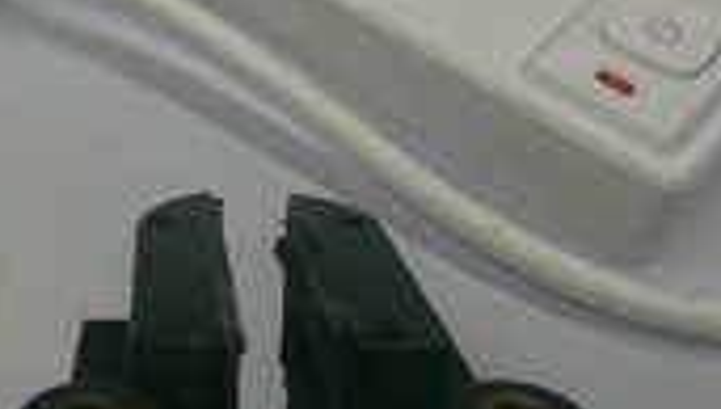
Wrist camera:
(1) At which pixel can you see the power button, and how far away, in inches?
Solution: (655, 35), 6.7 inches
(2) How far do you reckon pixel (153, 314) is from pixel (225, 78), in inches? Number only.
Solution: 5.1
